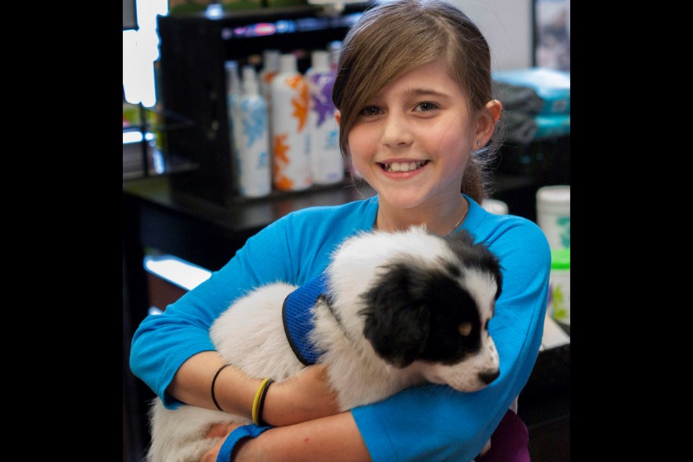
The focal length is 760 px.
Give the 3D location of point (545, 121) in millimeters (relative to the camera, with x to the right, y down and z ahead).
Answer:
(721, -396, 2760)

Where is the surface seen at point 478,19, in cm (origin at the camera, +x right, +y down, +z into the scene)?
(25, -40, 145)

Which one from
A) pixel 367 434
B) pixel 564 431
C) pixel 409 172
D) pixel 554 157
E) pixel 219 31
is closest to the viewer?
pixel 367 434

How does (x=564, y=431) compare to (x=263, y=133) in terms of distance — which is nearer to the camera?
(x=564, y=431)

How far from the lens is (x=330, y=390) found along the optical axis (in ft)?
3.67

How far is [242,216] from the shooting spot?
2270 mm

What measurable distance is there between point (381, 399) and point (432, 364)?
0.33 ft

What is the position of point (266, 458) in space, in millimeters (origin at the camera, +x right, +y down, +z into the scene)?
(-115, 329, 1101)

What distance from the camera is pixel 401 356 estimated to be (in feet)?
3.24

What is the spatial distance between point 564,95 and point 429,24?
166 cm

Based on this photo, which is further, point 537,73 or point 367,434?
point 537,73

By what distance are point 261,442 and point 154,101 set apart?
165cm

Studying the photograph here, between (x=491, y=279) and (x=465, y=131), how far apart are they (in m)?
0.30

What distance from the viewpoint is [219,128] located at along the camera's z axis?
7.51 ft

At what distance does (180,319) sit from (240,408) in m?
0.21

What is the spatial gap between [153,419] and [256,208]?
42.2 inches

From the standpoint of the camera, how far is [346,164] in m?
2.54

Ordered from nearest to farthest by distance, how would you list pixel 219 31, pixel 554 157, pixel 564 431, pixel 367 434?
1. pixel 367 434
2. pixel 564 431
3. pixel 219 31
4. pixel 554 157

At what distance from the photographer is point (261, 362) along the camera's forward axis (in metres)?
1.21

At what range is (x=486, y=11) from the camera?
152 centimetres

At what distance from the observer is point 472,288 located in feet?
3.41

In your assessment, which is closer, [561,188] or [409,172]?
[409,172]

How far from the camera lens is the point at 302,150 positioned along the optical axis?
8.00 feet
